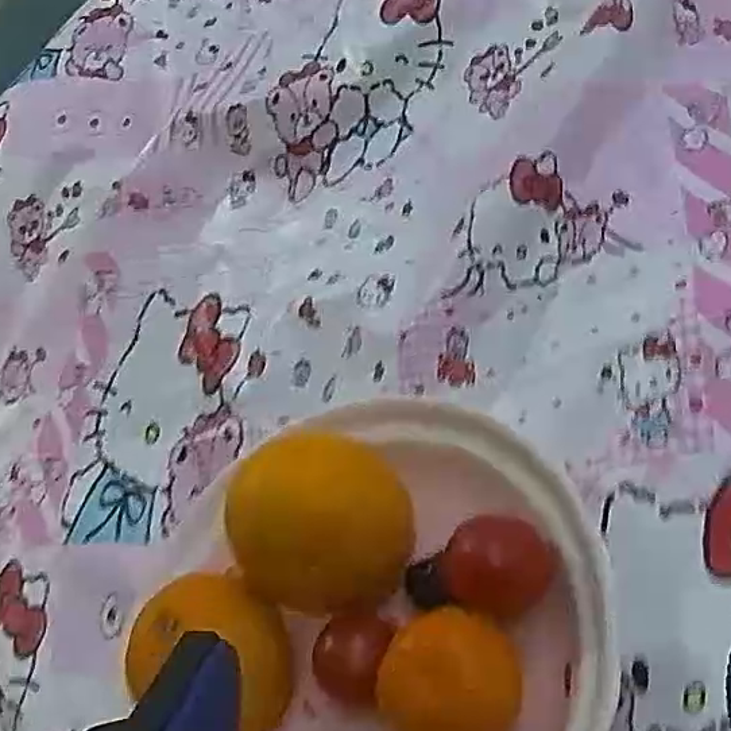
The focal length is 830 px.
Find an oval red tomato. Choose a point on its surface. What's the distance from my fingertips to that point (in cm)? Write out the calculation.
Where the fingertips would meet: pixel (490, 658), depth ≈ 12.9 cm
Oval red tomato: pixel (498, 563), depth ≈ 23.6 cm
Forward = object depth − fingertip depth = 23.6 − 12.9 = 10.7 cm
Right of the fingertips ≈ 0.3 cm
Down from the fingertips ≈ 0.2 cm
Distance = √(forward² + right² + down²) = √(10.7² + 0.3² + 0.2²) = 10.7 cm
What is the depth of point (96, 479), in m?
0.360
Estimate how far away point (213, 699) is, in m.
0.101
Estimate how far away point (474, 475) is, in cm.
27.7
